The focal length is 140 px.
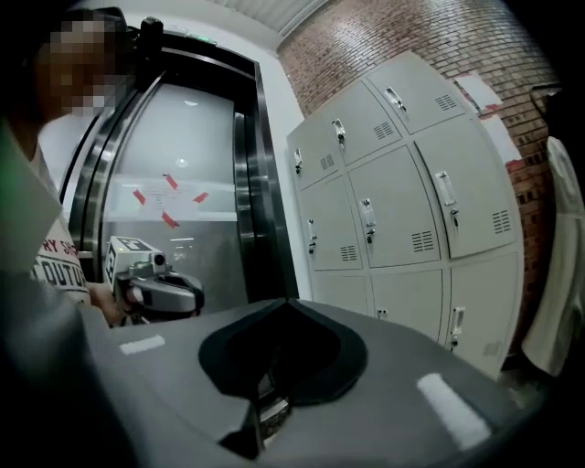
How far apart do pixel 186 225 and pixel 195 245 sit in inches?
4.27

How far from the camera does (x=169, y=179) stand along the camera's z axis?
54.3 centimetres

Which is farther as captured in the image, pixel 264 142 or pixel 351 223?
pixel 264 142

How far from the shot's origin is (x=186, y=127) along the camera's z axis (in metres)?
0.626

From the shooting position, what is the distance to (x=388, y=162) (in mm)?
429

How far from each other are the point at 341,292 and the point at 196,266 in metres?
0.694

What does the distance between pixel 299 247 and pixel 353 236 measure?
30.4cm

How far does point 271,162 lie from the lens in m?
0.733

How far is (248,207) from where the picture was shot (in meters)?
0.815

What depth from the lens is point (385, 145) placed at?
1.411 ft

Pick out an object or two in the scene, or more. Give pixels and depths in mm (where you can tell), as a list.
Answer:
- dark metal-framed glass door (183, 183)
- lockers (403, 210): 407 mm

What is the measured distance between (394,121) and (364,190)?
319 millimetres

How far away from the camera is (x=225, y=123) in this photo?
2.726 feet

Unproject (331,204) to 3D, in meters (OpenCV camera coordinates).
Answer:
(0.182, -0.130, 0.631)

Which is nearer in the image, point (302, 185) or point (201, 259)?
point (201, 259)

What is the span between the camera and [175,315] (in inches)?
5.23

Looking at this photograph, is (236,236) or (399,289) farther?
(236,236)

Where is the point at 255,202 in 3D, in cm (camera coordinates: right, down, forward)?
(-22.1, -17.3, 79.2)
